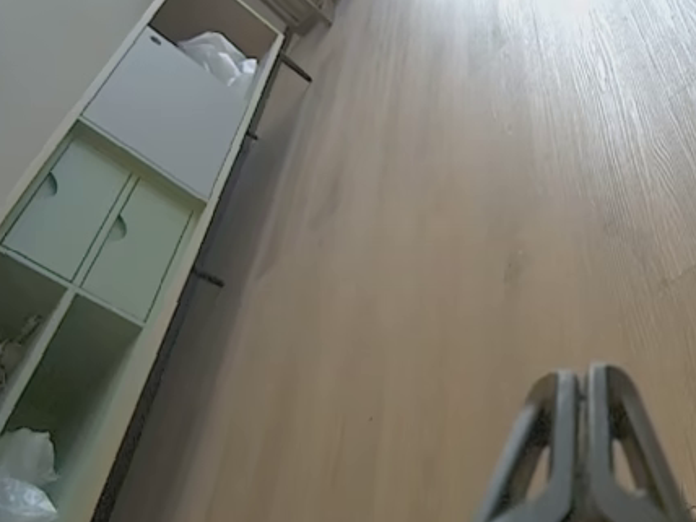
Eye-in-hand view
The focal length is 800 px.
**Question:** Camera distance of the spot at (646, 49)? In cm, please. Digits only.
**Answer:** 107.2

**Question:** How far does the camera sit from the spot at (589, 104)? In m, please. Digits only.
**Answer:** 1.125

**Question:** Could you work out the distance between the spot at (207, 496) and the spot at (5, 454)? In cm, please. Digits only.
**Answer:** 31.4

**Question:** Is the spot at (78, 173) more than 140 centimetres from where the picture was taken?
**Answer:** yes

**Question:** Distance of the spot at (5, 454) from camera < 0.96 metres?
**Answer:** no

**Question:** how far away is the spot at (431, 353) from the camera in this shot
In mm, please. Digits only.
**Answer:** 1103

